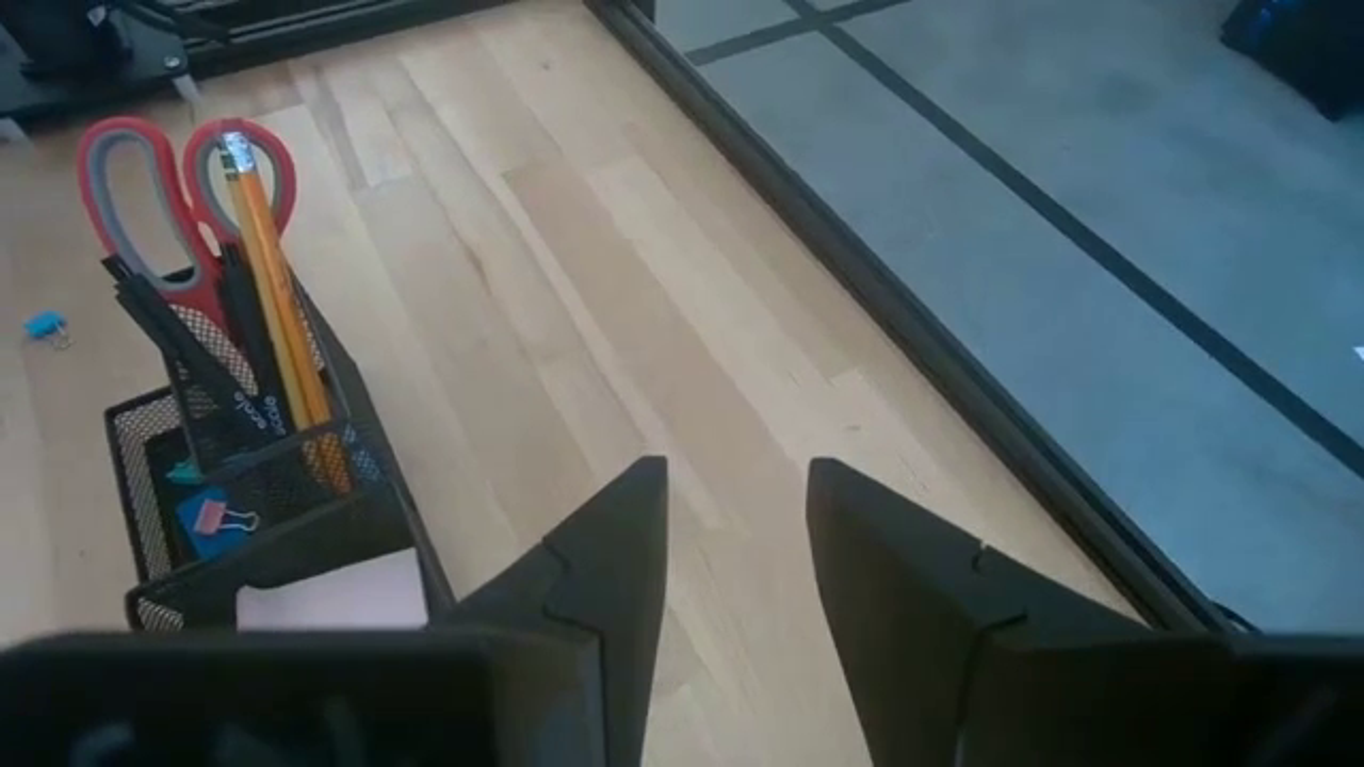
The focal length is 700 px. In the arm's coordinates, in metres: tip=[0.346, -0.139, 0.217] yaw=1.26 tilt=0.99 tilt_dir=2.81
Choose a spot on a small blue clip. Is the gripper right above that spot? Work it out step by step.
Small blue clip: pixel (45, 327)
Going straight down, the gripper lands at: (689, 737)
Offset right in the image ≈ -0.349 m
Offset up in the image ≈ 0.190 m
Image right, in the arm's axes = (cos(yaw), sin(yaw)) = (cos(1.26), sin(1.26)) = (0.306, 0.952)
Image up, in the arm's axes = (-sin(yaw), cos(yaw)) = (-0.952, 0.306)
Move = offset right × image right + offset up × image up = -0.349 × (0.306, 0.952) + 0.190 × (-0.952, 0.306) = (-0.288, -0.274) m
Goal = tip + move = (0.346, -0.139) + (-0.288, -0.274) = (0.058, -0.413) m
Length of the move = √((-0.288)² + (-0.274)²) = 0.398 m
Lined up (within 0.02 m)? 0.398 ≥ 0.02, so no
